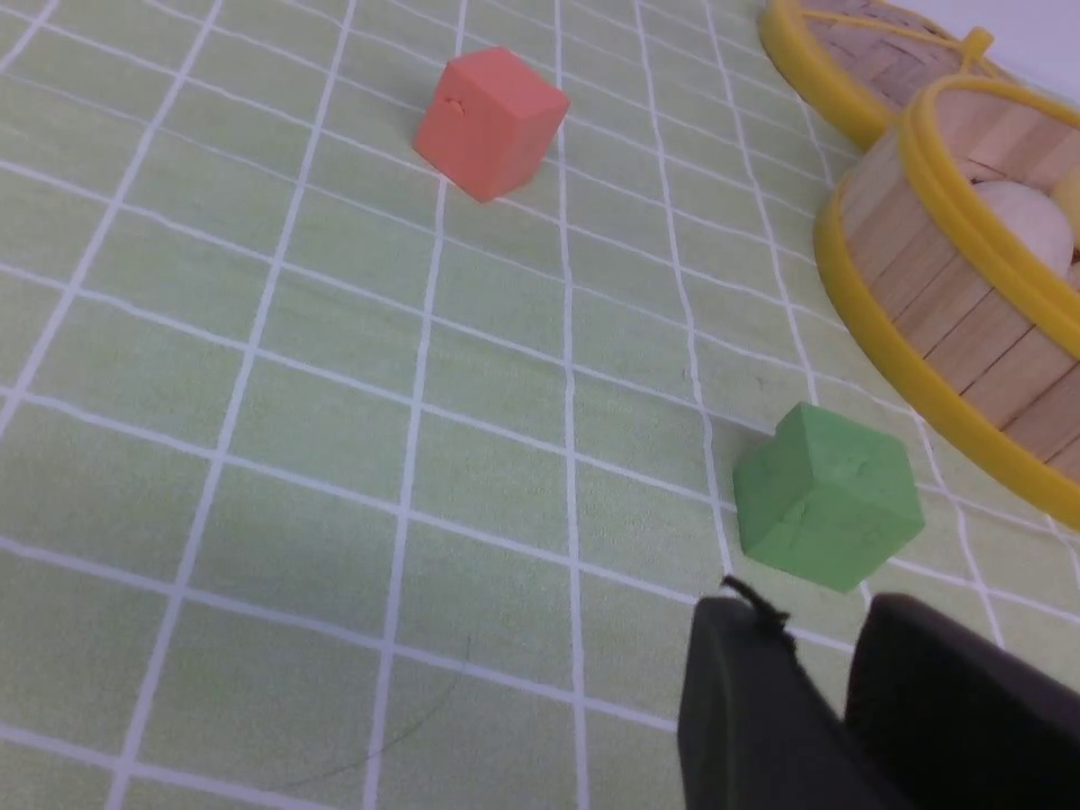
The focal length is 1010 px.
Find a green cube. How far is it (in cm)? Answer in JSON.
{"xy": [827, 495], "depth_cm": 27.7}
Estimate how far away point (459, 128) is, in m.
0.359
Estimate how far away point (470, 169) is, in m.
0.364
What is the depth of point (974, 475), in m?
0.370
